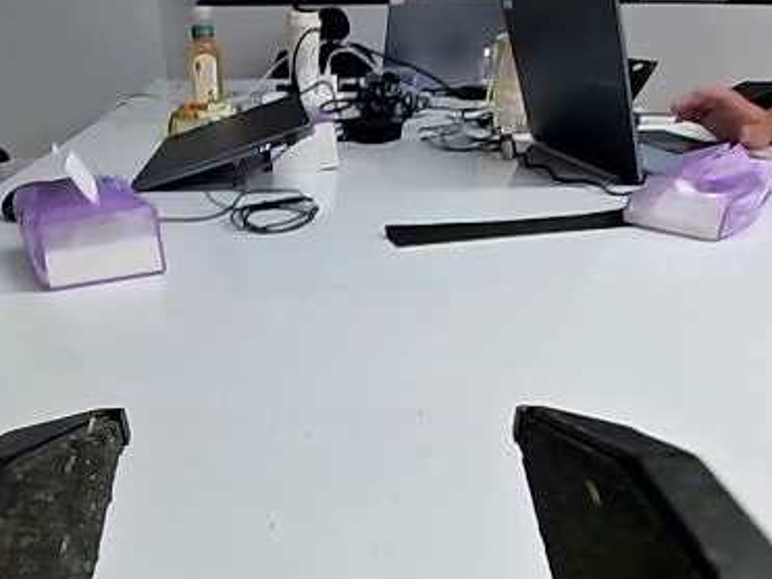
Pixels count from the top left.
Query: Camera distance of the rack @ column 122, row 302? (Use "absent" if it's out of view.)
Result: absent
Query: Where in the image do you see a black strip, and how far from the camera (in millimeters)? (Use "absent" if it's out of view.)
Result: column 500, row 230, 644 millimeters
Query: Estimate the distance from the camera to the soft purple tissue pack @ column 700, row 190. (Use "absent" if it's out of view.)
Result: 616 millimeters
